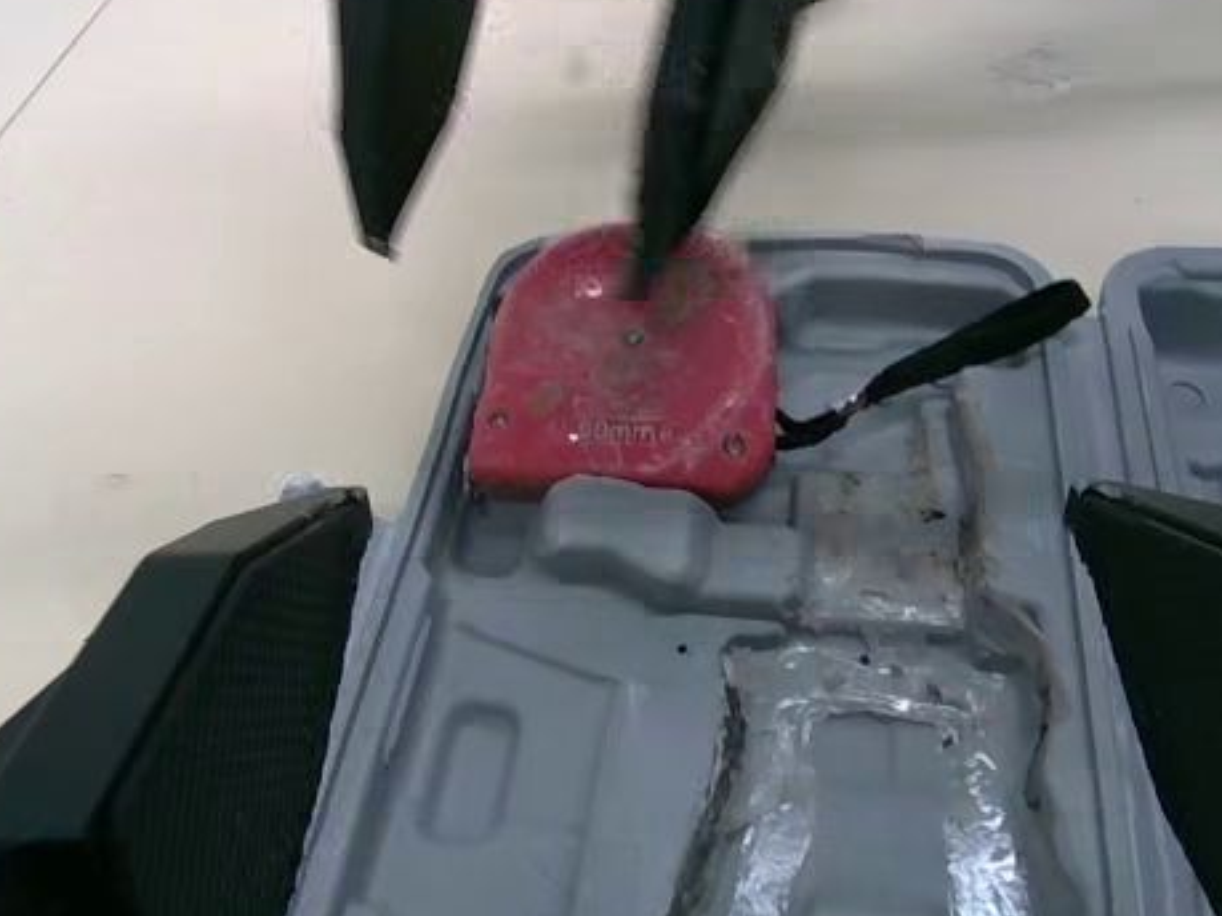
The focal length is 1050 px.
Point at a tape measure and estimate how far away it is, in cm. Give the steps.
Location: (618, 363)
Edges: (489, 357), (776, 368)
Apparent size = √((776 - 489)² + (368 - 357)²) = 287 px
Physical size ≈ 5.9 cm
Distance = focal length × physical size / apparent size = 1050 × 5.9 / 287 = 21.6 cm
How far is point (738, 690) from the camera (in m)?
0.180
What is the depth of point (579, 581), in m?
0.197
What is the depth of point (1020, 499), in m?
0.195
